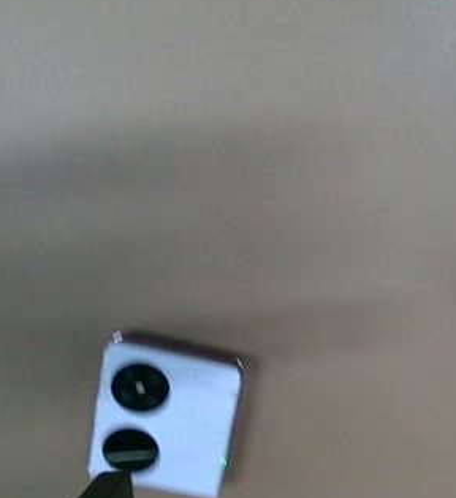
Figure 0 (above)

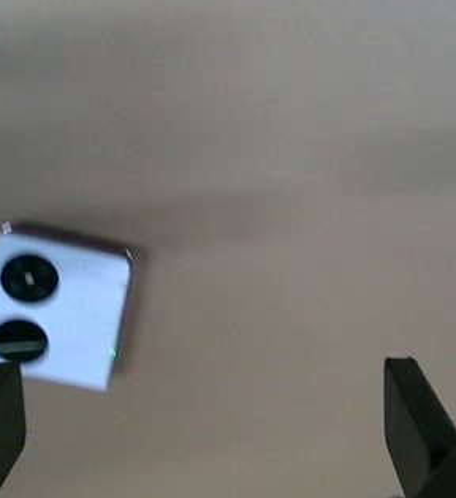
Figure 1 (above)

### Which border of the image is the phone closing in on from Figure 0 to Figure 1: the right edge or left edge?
Left edge.

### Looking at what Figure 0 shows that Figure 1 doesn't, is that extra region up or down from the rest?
Up.

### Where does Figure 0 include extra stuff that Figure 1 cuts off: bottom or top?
Top.

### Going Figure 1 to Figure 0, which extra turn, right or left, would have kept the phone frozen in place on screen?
Right.

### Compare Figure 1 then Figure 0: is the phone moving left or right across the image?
Right.

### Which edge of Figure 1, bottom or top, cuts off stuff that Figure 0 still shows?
Top.

